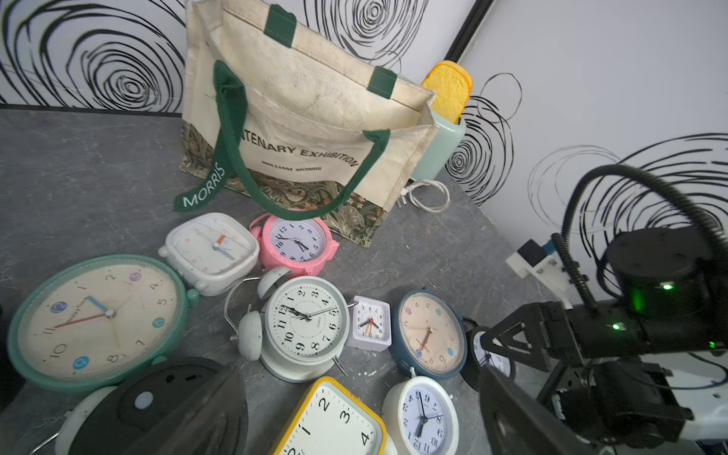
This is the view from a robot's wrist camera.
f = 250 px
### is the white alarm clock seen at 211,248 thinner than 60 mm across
nope

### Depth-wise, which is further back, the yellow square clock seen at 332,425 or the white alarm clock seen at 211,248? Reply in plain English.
As for the yellow square clock seen at 332,425 and the white alarm clock seen at 211,248, the farther away is the white alarm clock.

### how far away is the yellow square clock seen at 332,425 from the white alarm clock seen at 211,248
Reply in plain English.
Straight-line distance, the white alarm clock seen at 211,248 to the yellow square clock seen at 332,425: 241 mm.

